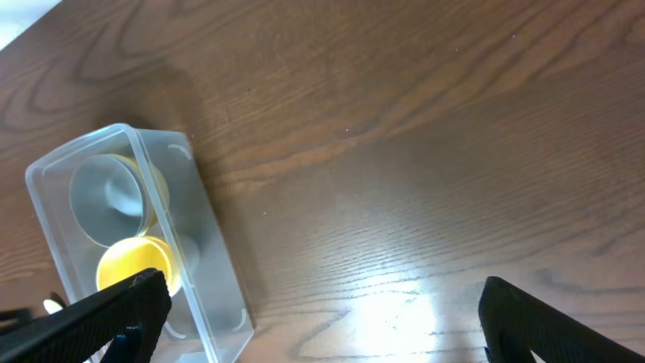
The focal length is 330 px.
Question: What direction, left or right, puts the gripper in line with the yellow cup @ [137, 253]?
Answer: Left, judging by the image.

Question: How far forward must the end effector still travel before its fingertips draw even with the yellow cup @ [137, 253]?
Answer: Around 22.2 cm to go.

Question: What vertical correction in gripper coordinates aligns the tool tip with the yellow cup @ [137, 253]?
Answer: Move the gripper 15.3 cm down.

